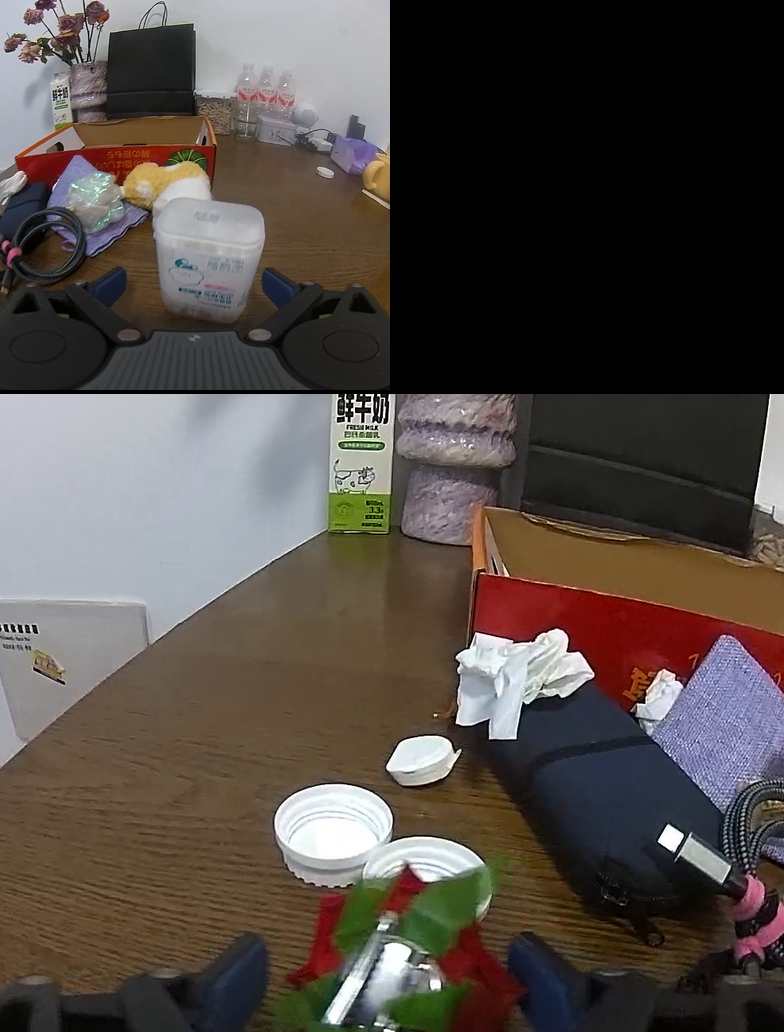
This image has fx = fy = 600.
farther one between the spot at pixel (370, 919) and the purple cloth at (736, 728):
The purple cloth at (736, 728)
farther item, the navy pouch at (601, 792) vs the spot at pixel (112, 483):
The spot at pixel (112, 483)
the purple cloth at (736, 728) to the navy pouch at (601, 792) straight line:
10.1 cm
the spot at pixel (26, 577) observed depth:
96.4 cm
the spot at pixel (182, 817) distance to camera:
23.0 cm
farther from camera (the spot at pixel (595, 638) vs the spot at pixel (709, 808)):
The spot at pixel (595, 638)
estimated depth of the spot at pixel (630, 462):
57.2 cm
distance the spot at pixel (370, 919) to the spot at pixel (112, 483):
93.7 cm
